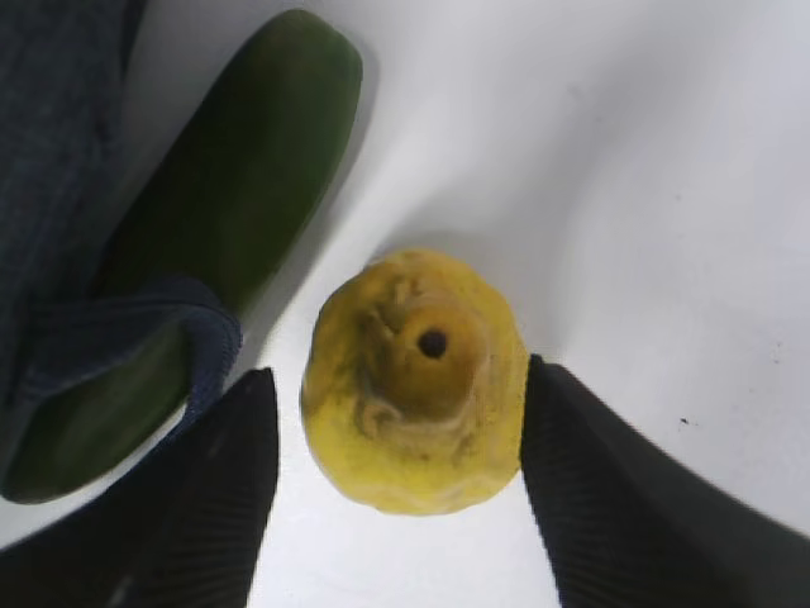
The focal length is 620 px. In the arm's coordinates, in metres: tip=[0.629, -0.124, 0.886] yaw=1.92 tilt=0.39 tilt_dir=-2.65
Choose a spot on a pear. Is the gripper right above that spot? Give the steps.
Pear: pixel (417, 399)
Going straight down, the gripper lands at: (405, 389)
Offset right in the picture: about 0.003 m
Offset up in the picture: about -0.002 m
Picture right, in the arm's axes = (cos(yaw), sin(yaw)) = (cos(1.92), sin(1.92)) = (-0.342, 0.940)
Picture up, in the arm's axes = (-sin(yaw), cos(yaw)) = (-0.940, -0.342)
Move = offset right * picture right + offset up * picture up = 0.003 * (-0.342, 0.940) + (-0.002) * (-0.940, -0.342) = (0.001, 0.004) m
Goal = tip + move = (0.629, -0.124) + (0.001, 0.004) = (0.630, -0.120) m
Distance to move = sqrt(0.001^2 + 0.004^2) = 0.004 m
Lined up (within 0.02 m)? 0.004 < 0.02, so yes
